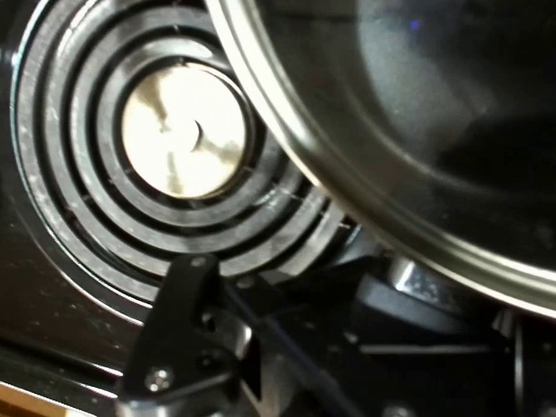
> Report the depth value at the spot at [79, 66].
Somewhere near 19.0 cm.
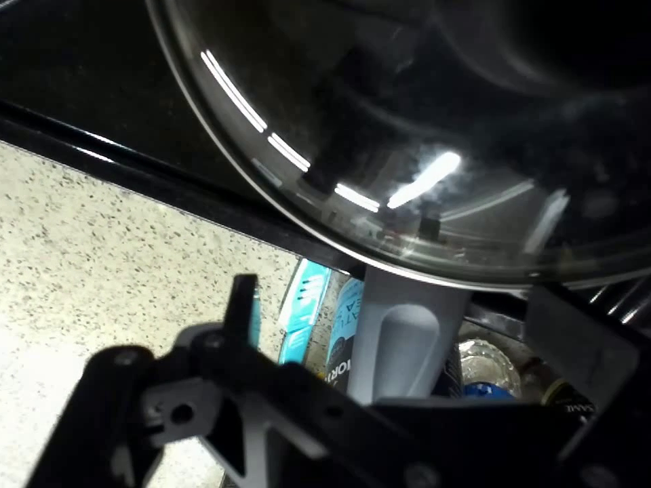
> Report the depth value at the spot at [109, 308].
Somewhere near 41.0 cm.
